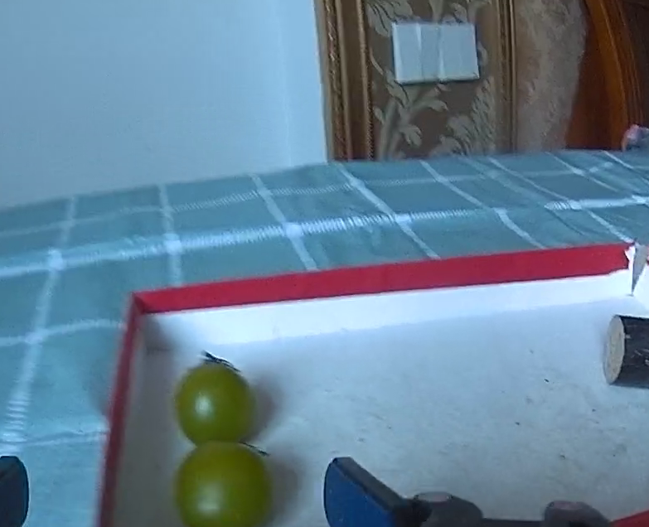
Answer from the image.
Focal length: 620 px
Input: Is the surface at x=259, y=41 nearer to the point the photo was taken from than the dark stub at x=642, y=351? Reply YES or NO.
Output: NO
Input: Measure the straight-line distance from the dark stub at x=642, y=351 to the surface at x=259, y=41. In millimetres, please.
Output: 706 millimeters
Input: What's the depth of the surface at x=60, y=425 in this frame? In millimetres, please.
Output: 255 millimeters
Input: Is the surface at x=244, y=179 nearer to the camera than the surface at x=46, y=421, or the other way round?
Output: the surface at x=46, y=421
